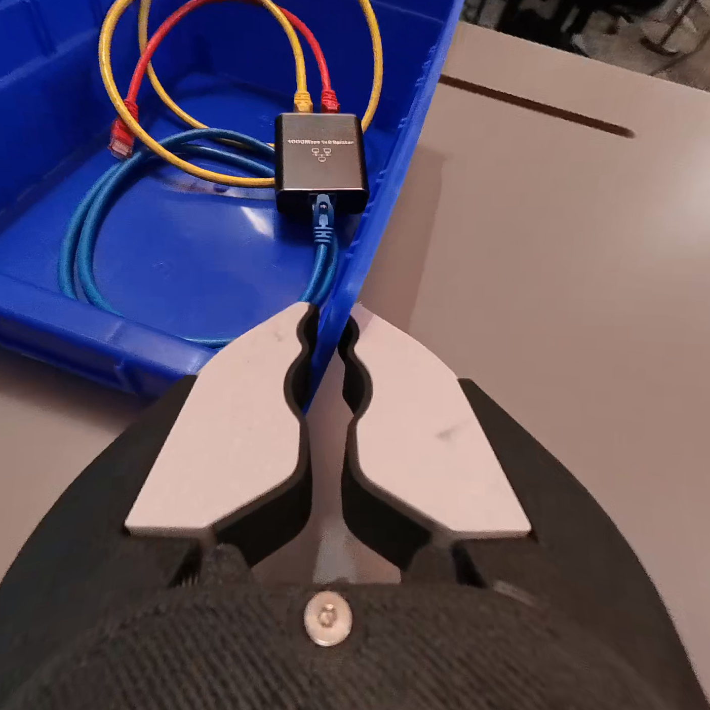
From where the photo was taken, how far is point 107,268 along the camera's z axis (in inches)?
7.84

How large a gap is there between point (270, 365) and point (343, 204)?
0.152 meters

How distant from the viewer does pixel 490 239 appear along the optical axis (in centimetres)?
28.2

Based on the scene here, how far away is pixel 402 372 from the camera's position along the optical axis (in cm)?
9.8

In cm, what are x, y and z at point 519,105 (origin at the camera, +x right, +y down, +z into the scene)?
(15.9, -24.5, 39.7)

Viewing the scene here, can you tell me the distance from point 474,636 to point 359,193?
0.202 metres

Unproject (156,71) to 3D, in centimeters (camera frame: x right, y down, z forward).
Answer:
(-14.0, -20.0, 26.7)

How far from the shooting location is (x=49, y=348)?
137 millimetres

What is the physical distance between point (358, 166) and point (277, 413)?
177 mm

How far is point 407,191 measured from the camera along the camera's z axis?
29.2 centimetres

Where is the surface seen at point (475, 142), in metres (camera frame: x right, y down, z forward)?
(0.101, -0.182, 0.345)

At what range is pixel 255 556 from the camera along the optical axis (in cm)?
7.3

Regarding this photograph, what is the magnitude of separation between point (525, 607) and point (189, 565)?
46 mm

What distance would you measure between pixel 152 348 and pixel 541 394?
0.191m

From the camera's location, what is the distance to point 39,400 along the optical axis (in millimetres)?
166

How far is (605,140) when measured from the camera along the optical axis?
1.285 feet

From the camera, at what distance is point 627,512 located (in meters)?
0.200
